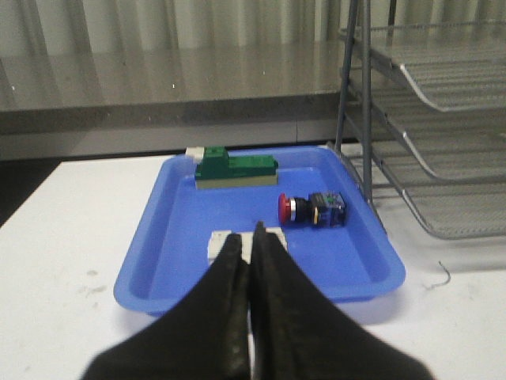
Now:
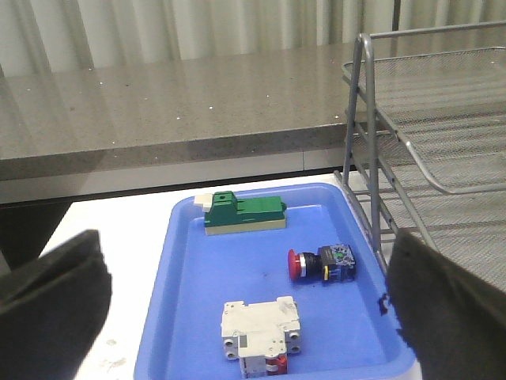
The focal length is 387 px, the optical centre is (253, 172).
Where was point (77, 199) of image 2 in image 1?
[68, 159]
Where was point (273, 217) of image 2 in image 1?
[264, 173]
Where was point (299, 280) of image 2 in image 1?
[288, 225]
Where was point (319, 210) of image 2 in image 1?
[312, 172]
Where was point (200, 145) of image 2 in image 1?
[194, 107]
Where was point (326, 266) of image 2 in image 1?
[316, 208]
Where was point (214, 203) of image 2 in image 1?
[206, 155]
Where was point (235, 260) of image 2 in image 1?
[224, 209]
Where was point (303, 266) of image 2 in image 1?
[293, 210]
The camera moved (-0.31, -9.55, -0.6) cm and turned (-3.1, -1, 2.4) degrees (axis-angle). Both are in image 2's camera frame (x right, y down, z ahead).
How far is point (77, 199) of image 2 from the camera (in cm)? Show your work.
Match in image 1: (68, 159)
Lens distortion: small
Without the rotation = (68, 159) rotated by (3.1, 1, -2.4) degrees = (75, 146)
Disparity in y = 146 - 199 = -53 px
Pixels from centre = 146 - 172 = -26 px
Depth = (focal length * move down - pixels from centre * move ahead) / disparity = (387 * (-9.55) - (-26) * (-0.6)) / (-53) = (-3695.85 - 15.6) / (-53) = -3711.45 / (-53) = 70.0 cm
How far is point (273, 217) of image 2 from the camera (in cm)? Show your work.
Match in image 1: (264, 173)
Lens distortion: small
Without the rotation = (264, 173) rotated by (3.1, 1, -2.4) degrees = (270, 151)
Disparity in y = 151 - 217 = -66 px
Pixels from centre = 151 - 172 = -21 px
Depth = (focal length * move down - pixels from centre * move ahead) / disparity = (387 * (-9.55) - (-21) * (-0.6)) / (-66) = (-3695.85 - 12.6) / (-66) = -3708.45 / (-66) = 56.2 cm
